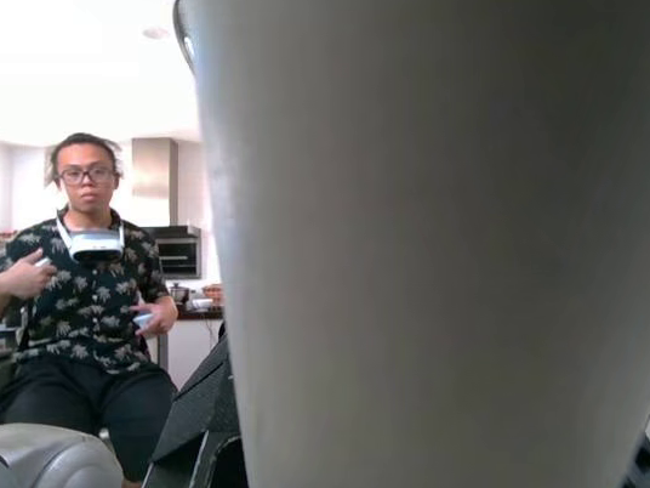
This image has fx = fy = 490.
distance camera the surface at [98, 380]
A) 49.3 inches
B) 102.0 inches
A

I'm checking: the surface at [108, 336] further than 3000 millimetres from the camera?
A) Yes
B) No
B

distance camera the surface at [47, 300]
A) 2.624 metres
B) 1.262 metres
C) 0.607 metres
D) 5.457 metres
B

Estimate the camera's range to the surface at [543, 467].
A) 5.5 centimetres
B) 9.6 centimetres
A

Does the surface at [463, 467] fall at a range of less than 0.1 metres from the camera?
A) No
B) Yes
B

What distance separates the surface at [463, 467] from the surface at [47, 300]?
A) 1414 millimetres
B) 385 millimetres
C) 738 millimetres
A

